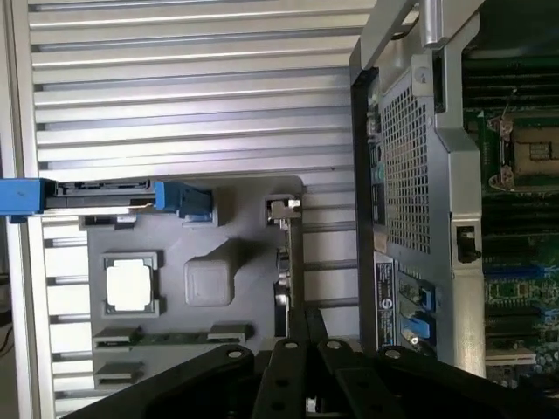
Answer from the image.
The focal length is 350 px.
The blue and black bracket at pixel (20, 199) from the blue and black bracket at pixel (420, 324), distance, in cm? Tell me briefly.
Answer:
Best guess: 25.2 centimeters.
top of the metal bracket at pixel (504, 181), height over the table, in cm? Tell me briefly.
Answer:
Its top is 2.4 centimeters up.
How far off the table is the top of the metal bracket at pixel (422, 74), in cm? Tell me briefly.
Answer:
Its top is 15.4 centimeters up.
